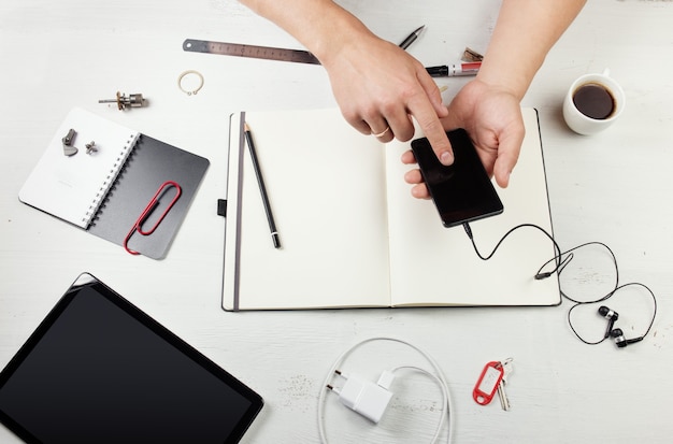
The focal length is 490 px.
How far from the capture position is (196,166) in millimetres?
931

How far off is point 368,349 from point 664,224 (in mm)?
565

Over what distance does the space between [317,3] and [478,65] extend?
0.33 meters

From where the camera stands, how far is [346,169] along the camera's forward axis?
90 cm

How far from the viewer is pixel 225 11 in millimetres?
1025

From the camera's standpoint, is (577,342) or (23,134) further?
(23,134)

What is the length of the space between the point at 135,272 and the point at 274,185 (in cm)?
29

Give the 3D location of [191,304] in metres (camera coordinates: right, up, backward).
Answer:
(-0.25, -0.14, -0.86)

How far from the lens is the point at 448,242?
842 millimetres

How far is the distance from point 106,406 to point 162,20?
2.47 ft

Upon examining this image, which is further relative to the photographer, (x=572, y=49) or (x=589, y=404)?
(x=572, y=49)

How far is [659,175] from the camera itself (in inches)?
35.1

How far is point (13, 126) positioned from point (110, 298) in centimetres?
44

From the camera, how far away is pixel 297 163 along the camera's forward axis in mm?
904

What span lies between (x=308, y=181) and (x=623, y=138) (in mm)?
589

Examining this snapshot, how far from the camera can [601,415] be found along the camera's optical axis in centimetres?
78

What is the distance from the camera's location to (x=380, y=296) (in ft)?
2.70

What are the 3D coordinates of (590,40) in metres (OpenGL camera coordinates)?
(0.50, 0.36, -0.98)

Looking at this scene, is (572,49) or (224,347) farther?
(572,49)

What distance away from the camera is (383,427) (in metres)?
0.78

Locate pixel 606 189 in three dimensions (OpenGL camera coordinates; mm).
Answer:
(487, 58, -890)
